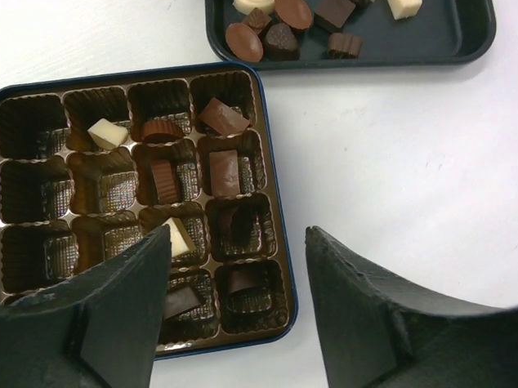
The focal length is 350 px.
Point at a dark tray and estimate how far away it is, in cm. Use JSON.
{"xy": [445, 36], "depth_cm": 31.1}
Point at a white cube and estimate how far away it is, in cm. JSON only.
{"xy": [109, 134], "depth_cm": 24.8}
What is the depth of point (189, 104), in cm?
24.4
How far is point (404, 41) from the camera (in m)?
0.31
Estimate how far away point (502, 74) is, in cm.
30.6
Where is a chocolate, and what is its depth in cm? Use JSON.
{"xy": [282, 49], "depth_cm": 28.7}
